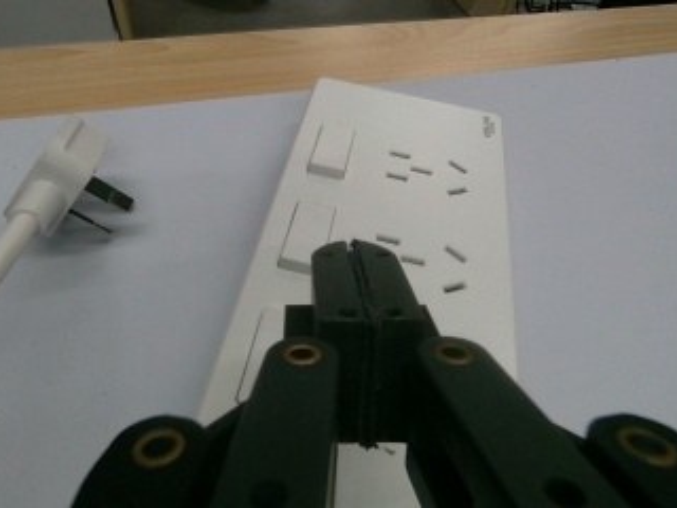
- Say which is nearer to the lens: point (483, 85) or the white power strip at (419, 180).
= white power strip at (419, 180)
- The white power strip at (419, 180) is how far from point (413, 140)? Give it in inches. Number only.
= 0.9
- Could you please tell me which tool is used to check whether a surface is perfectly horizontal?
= A spirit level
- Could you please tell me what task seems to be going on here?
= Probably plugging something in
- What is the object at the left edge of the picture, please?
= A white electrical plug
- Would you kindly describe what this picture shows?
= A dark gripper is held over a white power strip on a pale tabletop with a wooden edge, with a white plug lying to the left.
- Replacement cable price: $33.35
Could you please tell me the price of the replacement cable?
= The replacement cable costs $33.35.
